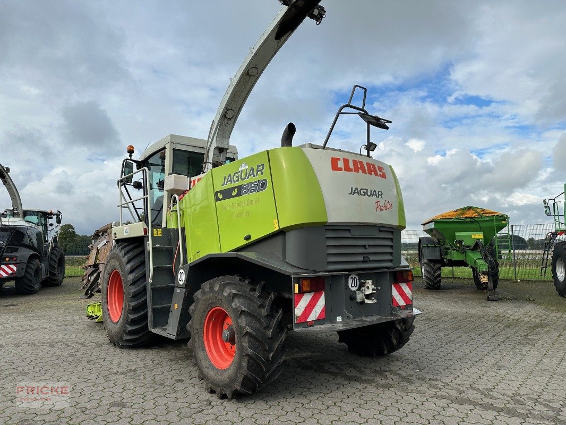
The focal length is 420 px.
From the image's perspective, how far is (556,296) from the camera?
34.3ft

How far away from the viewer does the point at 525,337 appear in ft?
20.4

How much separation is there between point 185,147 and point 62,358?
3104 millimetres

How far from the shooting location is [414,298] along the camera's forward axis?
35.0 feet

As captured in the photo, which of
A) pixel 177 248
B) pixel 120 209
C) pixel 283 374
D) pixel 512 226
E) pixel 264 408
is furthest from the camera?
pixel 512 226

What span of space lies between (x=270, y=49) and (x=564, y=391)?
483 cm

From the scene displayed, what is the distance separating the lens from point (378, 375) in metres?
4.41

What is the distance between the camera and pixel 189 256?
5066 millimetres

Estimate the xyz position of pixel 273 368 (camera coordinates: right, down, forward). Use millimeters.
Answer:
(-78, 1307, 3529)

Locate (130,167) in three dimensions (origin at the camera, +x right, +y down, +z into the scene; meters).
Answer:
(-2.36, -0.70, 6.50)

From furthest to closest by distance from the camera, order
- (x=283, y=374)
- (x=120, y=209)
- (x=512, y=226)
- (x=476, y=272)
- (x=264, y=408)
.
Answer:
(x=512, y=226) > (x=476, y=272) > (x=120, y=209) > (x=283, y=374) > (x=264, y=408)

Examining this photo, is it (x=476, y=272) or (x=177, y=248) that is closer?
(x=177, y=248)

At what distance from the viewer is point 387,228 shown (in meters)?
4.62

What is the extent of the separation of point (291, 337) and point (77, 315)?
15.7 feet

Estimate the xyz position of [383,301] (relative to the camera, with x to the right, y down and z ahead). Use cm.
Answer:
(105, 93, 440)

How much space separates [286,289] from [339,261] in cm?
57

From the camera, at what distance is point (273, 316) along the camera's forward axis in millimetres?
3609

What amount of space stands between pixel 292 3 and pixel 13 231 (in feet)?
35.7

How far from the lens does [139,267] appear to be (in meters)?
5.56

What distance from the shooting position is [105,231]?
33.7 ft

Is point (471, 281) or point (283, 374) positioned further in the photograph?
point (471, 281)

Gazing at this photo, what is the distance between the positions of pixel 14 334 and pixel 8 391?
3.14 metres

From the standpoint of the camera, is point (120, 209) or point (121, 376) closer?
point (121, 376)
